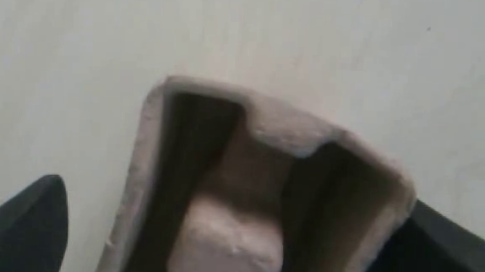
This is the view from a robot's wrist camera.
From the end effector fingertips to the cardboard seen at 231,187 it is 0.8 centimeters.
